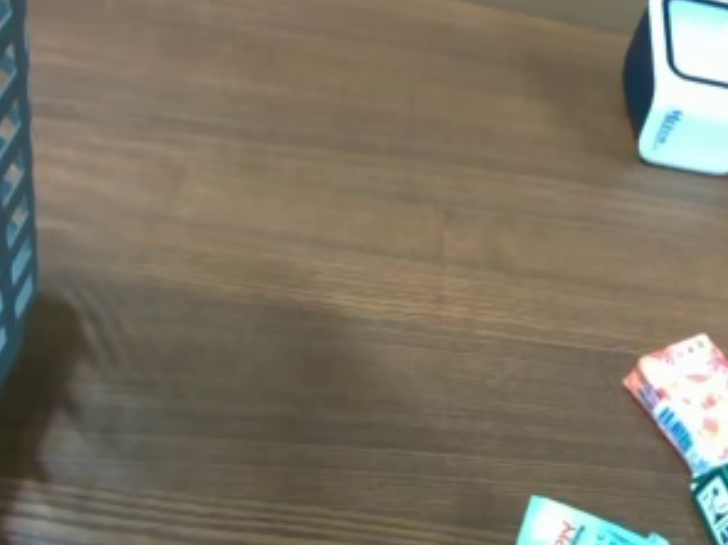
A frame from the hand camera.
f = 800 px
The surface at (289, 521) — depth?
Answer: 36.4 cm
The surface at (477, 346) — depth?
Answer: 44.9 cm
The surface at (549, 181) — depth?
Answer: 56.1 cm
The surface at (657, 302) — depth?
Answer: 49.5 cm
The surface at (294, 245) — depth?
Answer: 48.4 cm
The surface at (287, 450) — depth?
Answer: 38.9 cm
